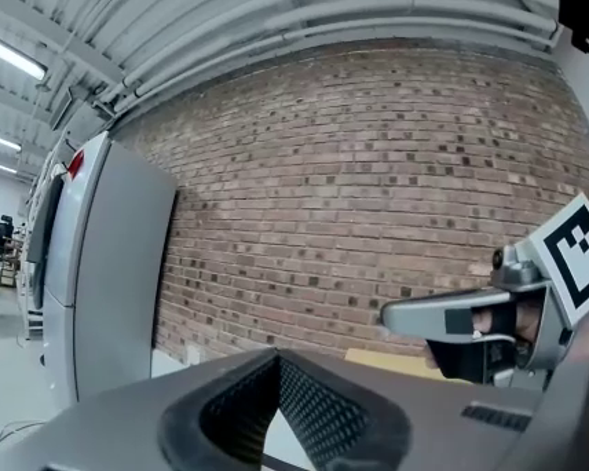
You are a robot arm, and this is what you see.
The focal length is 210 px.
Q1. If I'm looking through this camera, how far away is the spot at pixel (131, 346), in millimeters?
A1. 894 millimeters

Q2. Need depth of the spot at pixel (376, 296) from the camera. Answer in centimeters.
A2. 79.9 centimeters

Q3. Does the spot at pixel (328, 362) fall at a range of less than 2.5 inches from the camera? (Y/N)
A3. N

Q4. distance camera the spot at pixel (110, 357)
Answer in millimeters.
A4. 756 millimeters

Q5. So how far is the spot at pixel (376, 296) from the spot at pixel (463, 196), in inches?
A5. 22.6 inches

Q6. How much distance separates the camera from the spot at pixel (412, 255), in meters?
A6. 0.791 meters

